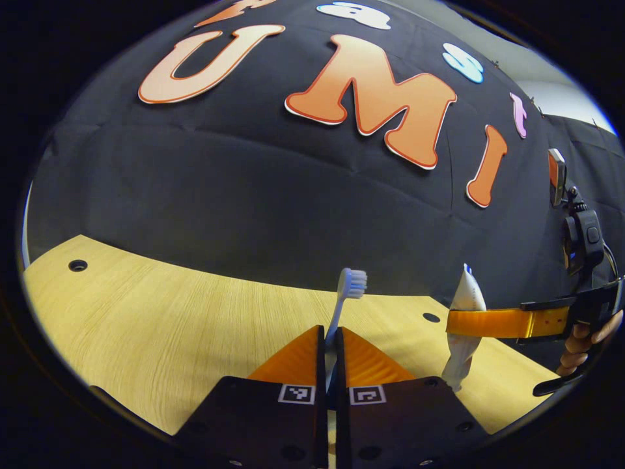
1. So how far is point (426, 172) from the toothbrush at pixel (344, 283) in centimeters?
45.7 cm
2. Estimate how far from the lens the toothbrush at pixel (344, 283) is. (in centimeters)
13.7 cm
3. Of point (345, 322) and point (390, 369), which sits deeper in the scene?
Point (345, 322)
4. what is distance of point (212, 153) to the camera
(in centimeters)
33.6 cm
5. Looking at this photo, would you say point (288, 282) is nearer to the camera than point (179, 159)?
Nope
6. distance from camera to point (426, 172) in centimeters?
44.5 cm
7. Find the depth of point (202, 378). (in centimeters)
16.5 cm
